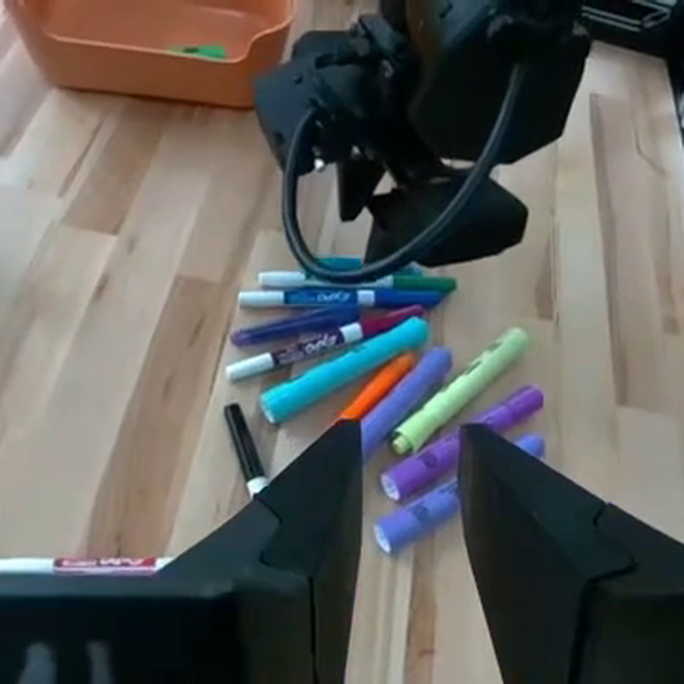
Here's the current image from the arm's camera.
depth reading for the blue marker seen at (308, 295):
41 cm.
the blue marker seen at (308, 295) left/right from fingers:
5 cm to the left.
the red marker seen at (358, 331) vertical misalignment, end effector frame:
7 cm down.
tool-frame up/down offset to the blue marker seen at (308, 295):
5 cm down.
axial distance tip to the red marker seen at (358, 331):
28 cm.
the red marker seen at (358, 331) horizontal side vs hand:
Left.
